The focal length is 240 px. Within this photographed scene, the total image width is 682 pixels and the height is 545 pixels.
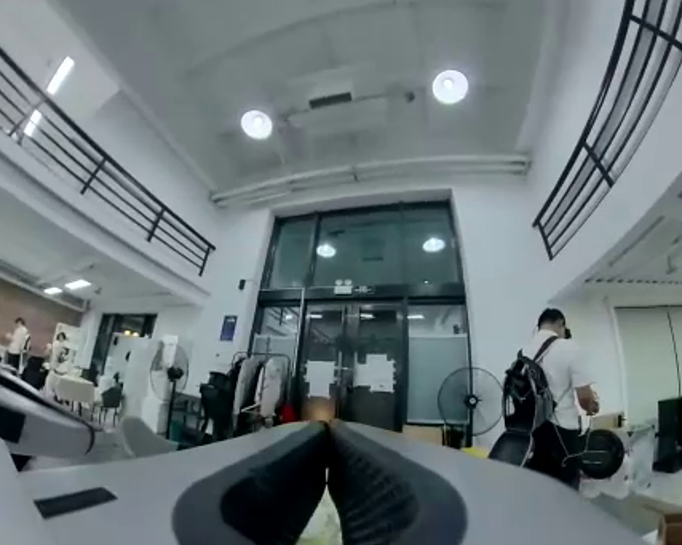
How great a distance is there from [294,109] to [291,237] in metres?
2.720

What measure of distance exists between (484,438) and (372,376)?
1.881 metres

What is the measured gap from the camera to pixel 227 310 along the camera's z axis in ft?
14.618

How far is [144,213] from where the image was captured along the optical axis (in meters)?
3.678

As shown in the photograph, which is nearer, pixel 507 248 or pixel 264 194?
pixel 507 248

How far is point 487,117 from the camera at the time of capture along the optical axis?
391.8 cm

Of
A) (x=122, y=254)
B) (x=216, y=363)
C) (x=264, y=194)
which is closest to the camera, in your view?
(x=122, y=254)

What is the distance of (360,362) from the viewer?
376.3 centimetres

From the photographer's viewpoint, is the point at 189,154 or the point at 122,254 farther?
the point at 189,154

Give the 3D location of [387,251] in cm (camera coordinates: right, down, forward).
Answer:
(89.6, -40.9, 469.9)

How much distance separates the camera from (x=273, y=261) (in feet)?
17.349

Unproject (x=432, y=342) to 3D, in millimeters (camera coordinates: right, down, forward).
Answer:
(1466, 1096, 3655)

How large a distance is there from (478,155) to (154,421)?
778.6cm

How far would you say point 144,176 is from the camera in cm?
369.7

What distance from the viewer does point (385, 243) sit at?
4795 millimetres

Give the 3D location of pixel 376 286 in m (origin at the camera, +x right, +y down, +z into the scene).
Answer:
(0.619, 0.248, 4.244)

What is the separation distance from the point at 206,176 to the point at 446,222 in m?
5.423

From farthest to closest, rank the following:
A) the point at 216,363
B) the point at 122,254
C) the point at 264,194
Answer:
the point at 264,194 → the point at 216,363 → the point at 122,254

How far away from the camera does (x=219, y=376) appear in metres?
2.475

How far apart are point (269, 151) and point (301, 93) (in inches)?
68.57

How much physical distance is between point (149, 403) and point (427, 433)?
4.781 m

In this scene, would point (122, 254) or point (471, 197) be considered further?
point (471, 197)

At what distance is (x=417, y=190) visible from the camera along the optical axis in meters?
4.768
